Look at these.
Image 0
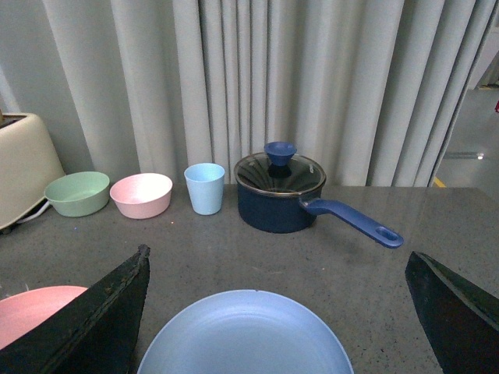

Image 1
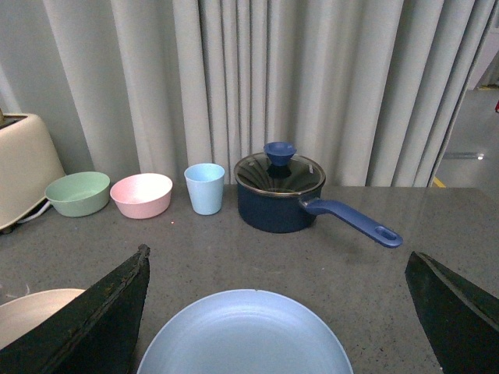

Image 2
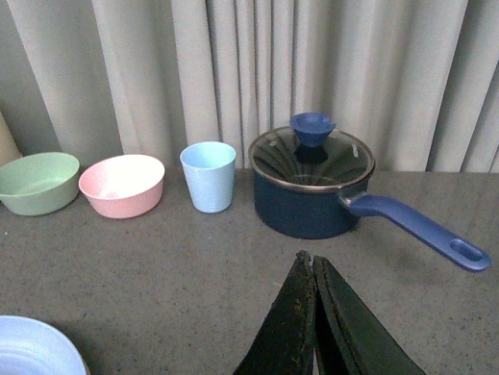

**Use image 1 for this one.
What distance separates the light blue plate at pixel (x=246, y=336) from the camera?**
37.5 centimeters, roughly.

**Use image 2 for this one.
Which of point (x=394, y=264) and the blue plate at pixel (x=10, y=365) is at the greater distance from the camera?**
Point (x=394, y=264), I'd say.

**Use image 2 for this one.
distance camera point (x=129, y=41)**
About 53.8 centimeters from the camera.

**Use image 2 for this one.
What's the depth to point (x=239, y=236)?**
51.4 centimeters from the camera.

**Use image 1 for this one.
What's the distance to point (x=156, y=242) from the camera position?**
I'd estimate 53.8 centimeters.

